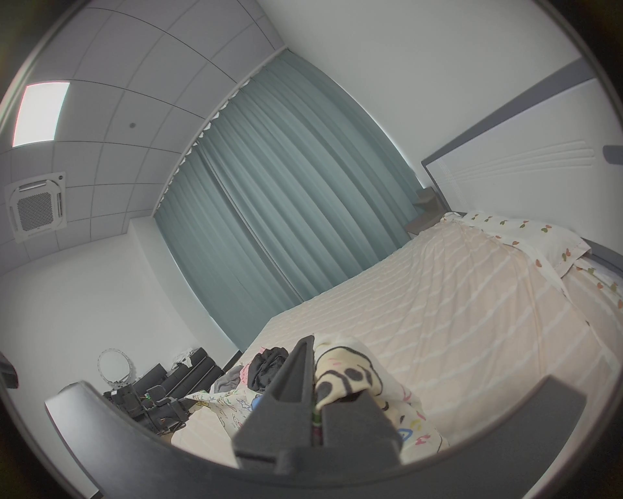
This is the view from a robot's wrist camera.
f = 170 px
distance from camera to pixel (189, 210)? Around 2050 millimeters
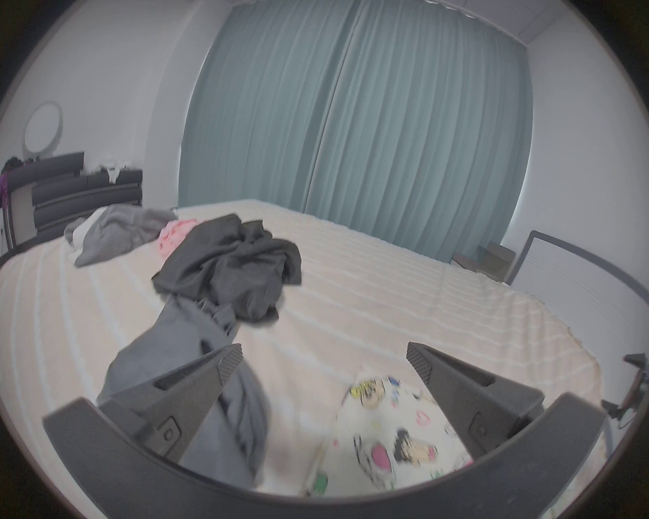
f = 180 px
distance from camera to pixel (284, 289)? Around 358 millimeters
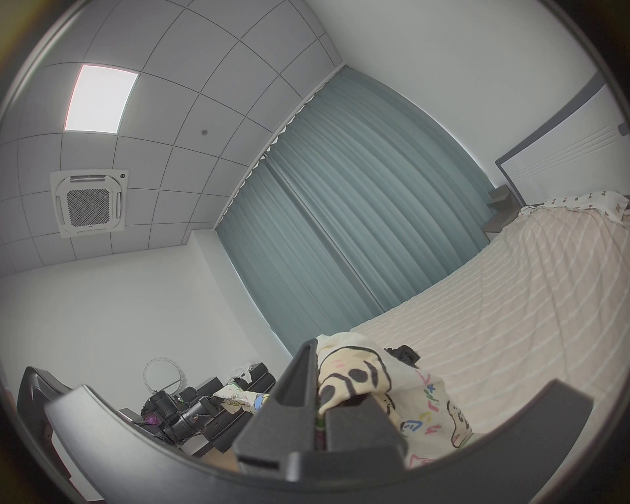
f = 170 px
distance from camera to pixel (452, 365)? Around 455 millimeters
